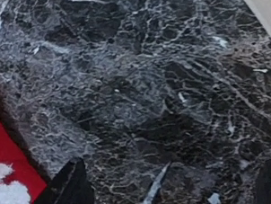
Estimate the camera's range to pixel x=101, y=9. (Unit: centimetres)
It's 17.0 cm away.
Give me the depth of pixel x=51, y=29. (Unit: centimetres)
Approximately 16.7 cm.
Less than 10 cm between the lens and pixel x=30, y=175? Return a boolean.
false
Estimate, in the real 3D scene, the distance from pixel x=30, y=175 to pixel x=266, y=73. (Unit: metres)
The distance is about 0.141 m.
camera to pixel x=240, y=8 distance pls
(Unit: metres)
Approximately 0.173 m.
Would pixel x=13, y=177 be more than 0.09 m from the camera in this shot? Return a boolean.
true
